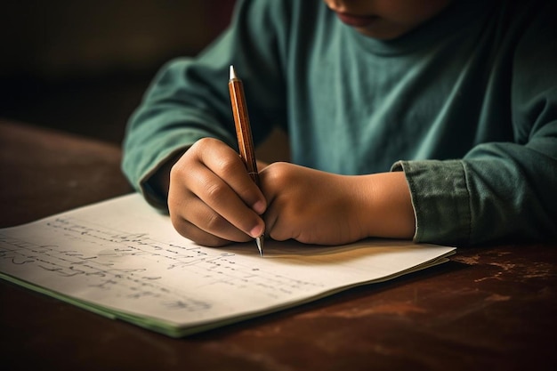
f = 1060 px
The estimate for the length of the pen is 5 in.
